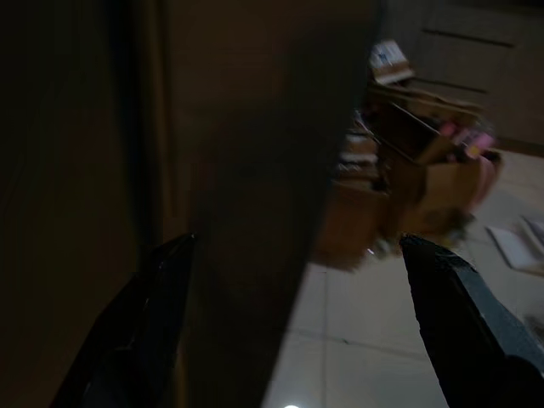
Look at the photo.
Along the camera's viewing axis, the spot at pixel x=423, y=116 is 960 millimetres out.
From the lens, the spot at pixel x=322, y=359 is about 787 millimetres away.
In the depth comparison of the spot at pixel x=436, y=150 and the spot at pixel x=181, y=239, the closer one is the spot at pixel x=181, y=239.
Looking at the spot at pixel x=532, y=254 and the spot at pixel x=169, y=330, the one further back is the spot at pixel x=532, y=254.
